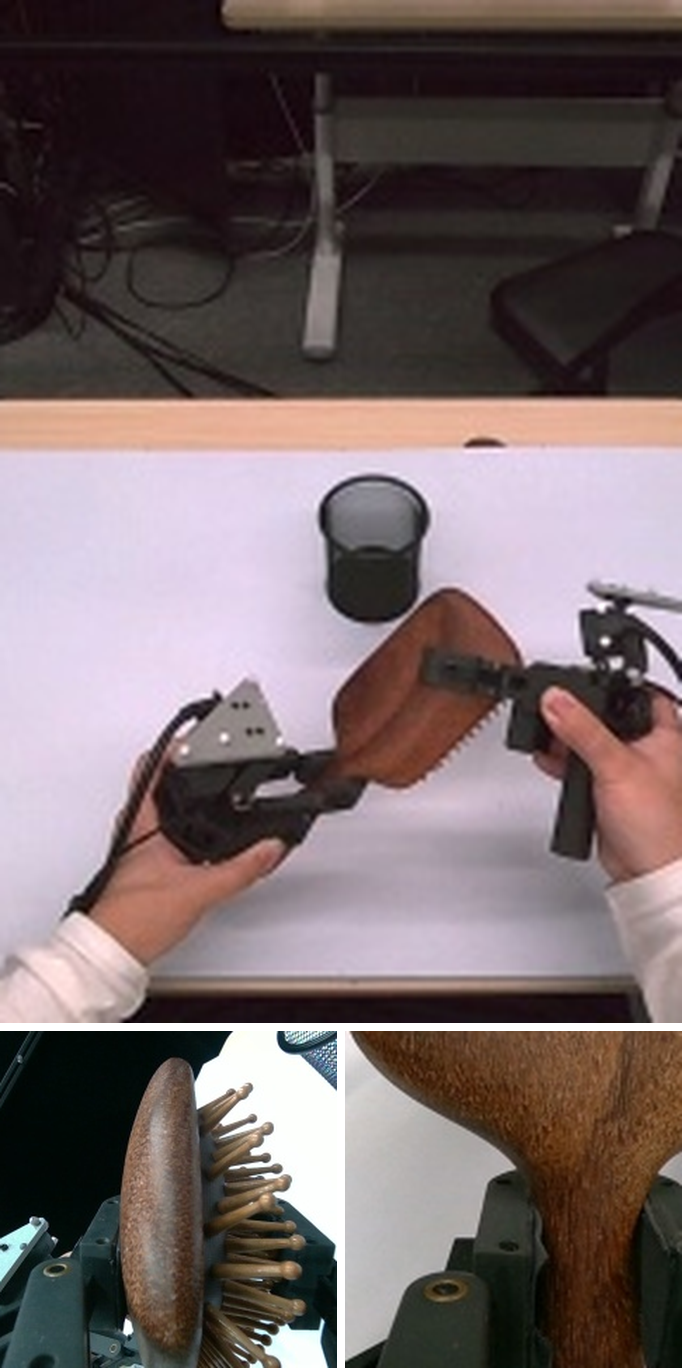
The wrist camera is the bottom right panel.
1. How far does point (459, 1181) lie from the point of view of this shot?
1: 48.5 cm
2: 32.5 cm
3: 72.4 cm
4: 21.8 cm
4
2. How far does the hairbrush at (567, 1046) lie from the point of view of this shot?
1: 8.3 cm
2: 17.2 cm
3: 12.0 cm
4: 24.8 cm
1
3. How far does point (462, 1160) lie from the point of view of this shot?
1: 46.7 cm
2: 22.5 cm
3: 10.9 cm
2
